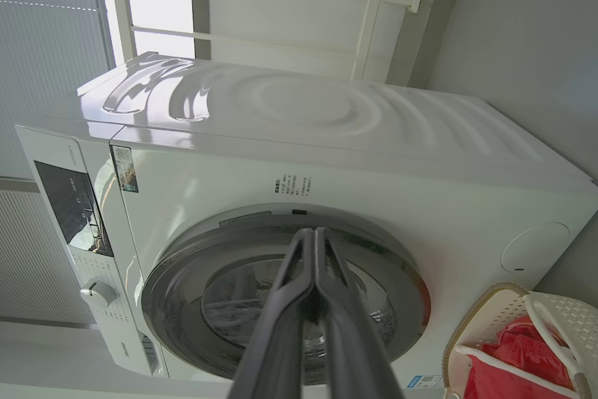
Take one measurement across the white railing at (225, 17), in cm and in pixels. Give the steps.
Physical size ≈ 90.0 cm
Opposite edges: (117, 17), (375, 17)
Size in pixels = 375 - 117 = 258 px
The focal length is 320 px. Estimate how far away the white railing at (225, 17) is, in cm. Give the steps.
Depth = focal length * physical size / size in pixels = 320 * 90.0 / 258 = 111.6 cm
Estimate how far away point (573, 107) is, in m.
0.527
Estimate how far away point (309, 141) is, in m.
0.451
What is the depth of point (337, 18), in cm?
116.7
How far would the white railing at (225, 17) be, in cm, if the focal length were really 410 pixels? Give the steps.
Depth = focal length * physical size / size in pixels = 410 * 90.0 / 258 = 143.0 cm
